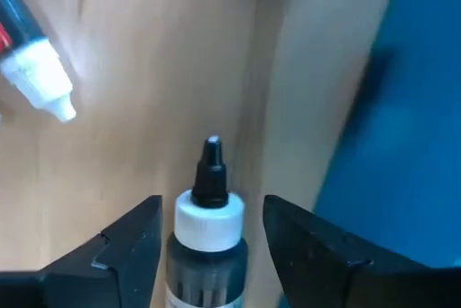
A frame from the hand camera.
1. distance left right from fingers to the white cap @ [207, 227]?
Left by 0.6 cm.
